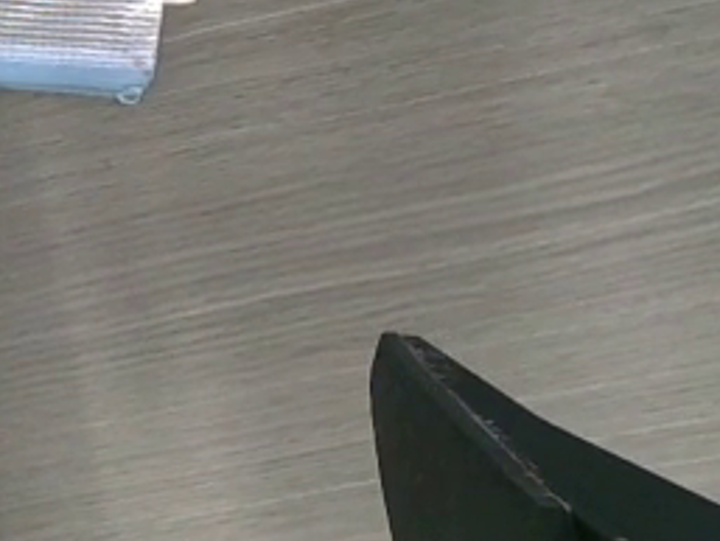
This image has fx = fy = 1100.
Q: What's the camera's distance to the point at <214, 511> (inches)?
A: 14.1
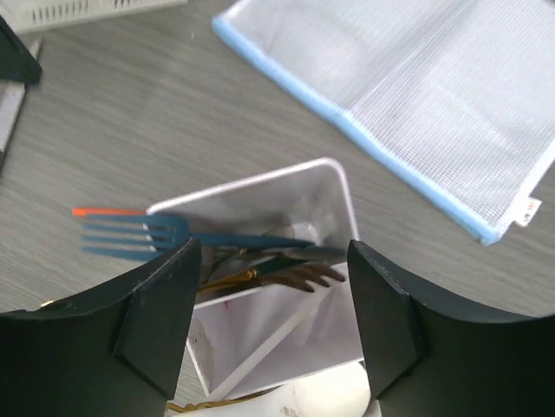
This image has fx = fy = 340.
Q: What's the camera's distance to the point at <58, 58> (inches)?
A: 13.0
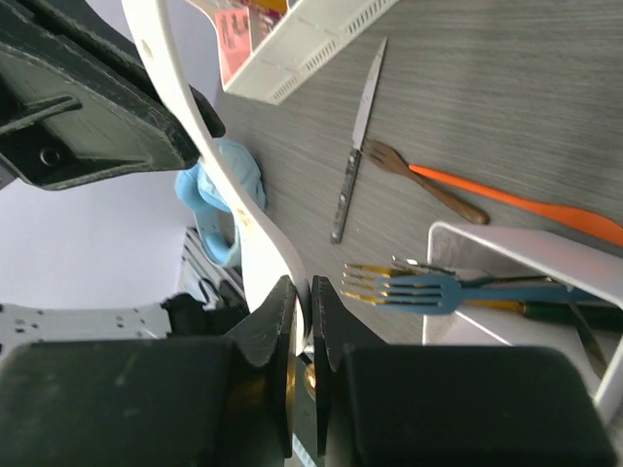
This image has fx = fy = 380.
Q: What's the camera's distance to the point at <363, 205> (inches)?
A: 17.0
